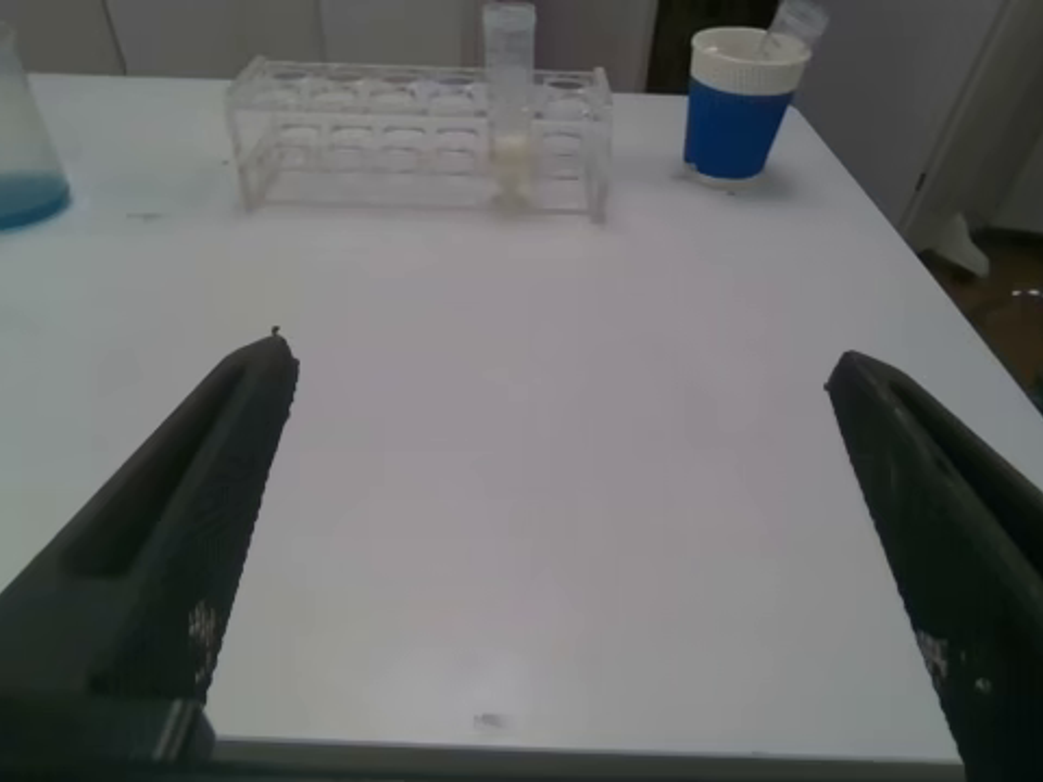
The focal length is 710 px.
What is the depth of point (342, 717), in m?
0.22
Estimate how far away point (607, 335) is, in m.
0.37
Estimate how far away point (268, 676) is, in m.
0.23
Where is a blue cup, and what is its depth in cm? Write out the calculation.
Position in the image: (748, 79)
Edge pixels: (690, 104), (785, 110)
Span in the image = sqrt((785 - 690)**2 + (110 - 104)**2) = 95 px
Real span ~ 6.3 cm
Depth = focal length * real span / span in the image = 710 * 6.3 / 95 = 47.1 cm
